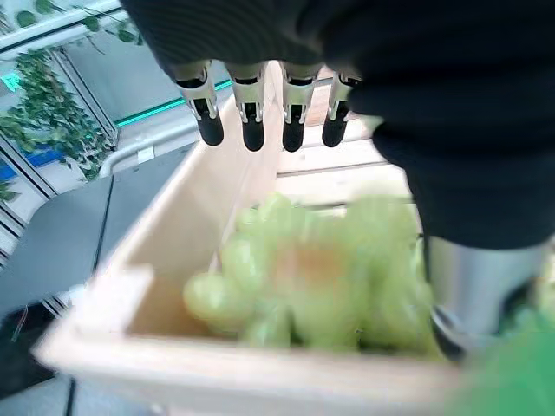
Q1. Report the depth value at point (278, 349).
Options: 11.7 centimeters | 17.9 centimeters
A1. 11.7 centimeters

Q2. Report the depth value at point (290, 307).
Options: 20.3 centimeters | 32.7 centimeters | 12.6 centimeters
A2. 12.6 centimeters

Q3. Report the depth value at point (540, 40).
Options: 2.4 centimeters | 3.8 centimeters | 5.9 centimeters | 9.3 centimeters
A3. 3.8 centimeters

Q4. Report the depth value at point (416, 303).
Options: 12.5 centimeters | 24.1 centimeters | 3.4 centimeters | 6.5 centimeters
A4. 12.5 centimeters

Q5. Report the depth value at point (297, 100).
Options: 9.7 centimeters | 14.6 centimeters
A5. 14.6 centimeters

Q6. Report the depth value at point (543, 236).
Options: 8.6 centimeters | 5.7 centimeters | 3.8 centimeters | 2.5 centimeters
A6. 5.7 centimeters

